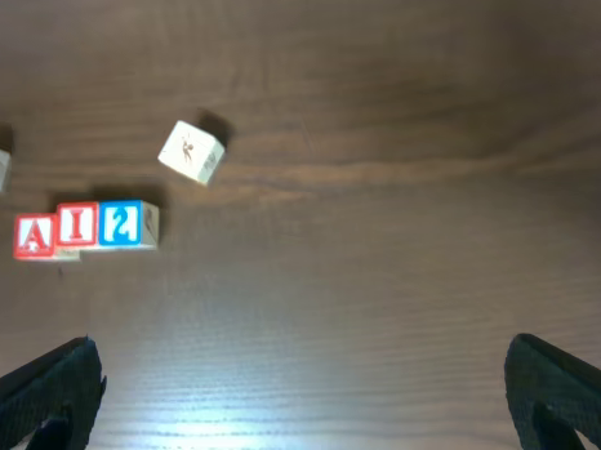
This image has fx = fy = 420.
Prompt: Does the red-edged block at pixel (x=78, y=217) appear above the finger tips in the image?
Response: yes

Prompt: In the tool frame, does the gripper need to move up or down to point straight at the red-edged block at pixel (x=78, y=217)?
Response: down

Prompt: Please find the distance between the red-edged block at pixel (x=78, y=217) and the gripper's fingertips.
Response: ~23.9 cm

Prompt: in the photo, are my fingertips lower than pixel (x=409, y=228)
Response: yes

